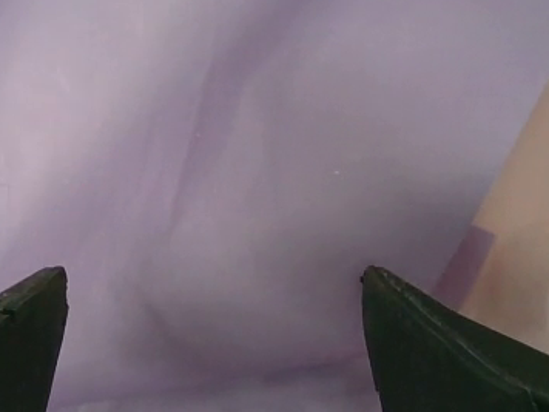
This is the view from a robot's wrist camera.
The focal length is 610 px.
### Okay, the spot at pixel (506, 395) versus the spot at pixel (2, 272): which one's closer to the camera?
The spot at pixel (506, 395) sits closer.

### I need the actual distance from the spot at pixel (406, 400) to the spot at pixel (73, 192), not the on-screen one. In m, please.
I'd say 0.124 m.

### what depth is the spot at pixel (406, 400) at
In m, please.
0.117 m, roughly.

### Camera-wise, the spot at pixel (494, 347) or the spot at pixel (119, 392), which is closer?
The spot at pixel (494, 347), it seems.

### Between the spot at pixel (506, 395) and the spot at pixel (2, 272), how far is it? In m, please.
My estimate is 0.179 m.

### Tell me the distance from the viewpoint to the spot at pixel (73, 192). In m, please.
It's 0.192 m away.

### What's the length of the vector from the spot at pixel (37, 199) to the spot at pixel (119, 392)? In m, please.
Straight line: 0.072 m.

